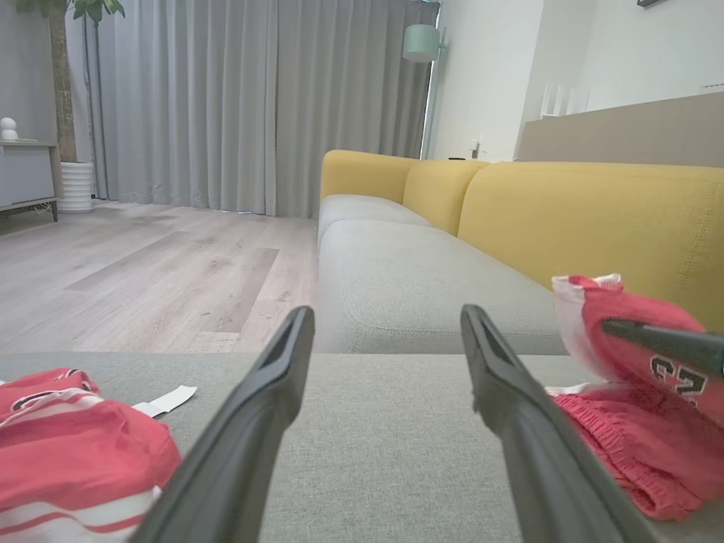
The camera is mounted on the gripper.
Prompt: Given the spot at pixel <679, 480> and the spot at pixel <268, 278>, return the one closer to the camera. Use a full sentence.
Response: In the depth comparison of the spot at pixel <679, 480> and the spot at pixel <268, 278>, the closer one is the spot at pixel <679, 480>.

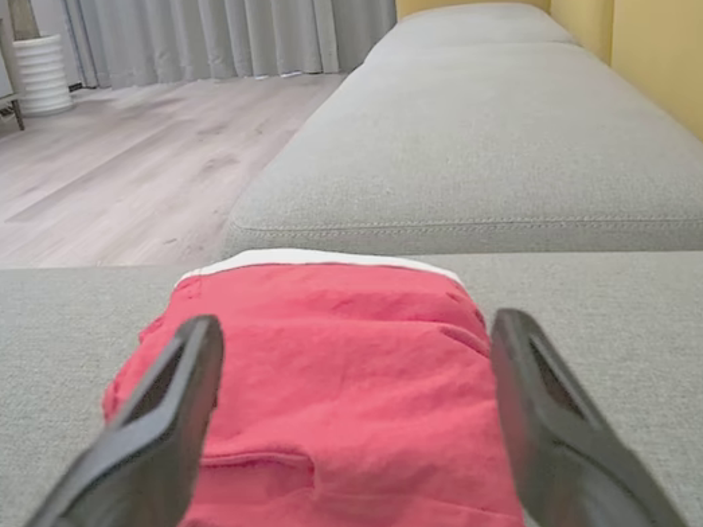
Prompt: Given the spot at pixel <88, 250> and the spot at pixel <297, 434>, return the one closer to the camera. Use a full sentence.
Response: In the depth comparison of the spot at pixel <88, 250> and the spot at pixel <297, 434>, the closer one is the spot at pixel <297, 434>.

